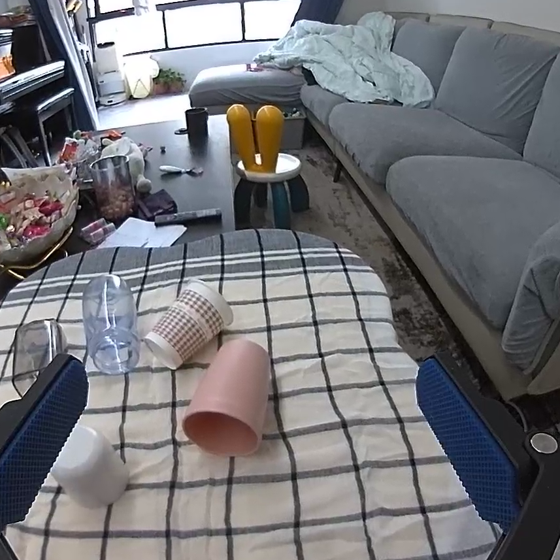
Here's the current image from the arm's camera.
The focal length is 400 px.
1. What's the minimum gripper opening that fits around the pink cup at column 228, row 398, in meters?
0.069 meters
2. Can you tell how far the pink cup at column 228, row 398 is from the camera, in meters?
Its depth is about 0.335 meters.
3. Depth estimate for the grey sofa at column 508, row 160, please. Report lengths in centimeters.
That's 119.9 centimeters.
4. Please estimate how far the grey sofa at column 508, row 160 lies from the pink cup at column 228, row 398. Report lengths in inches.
About 52.7 inches, straight-line.
